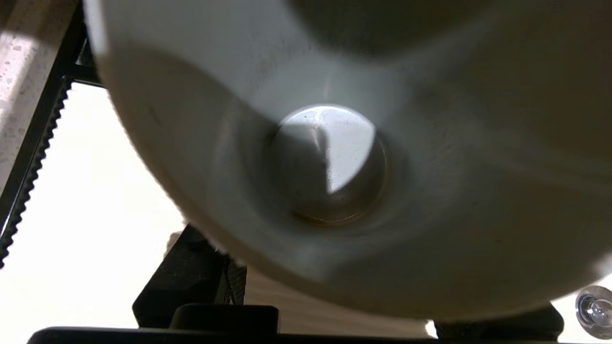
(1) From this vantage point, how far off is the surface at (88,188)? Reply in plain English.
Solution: The surface at (88,188) lies at roughly 14.0 centimetres from the camera.
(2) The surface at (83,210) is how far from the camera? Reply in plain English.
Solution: The depth of the surface at (83,210) is 13.9 centimetres.
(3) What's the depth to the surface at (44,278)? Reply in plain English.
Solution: Seen from the camera, the surface at (44,278) lies at a depth of 13.3 centimetres.
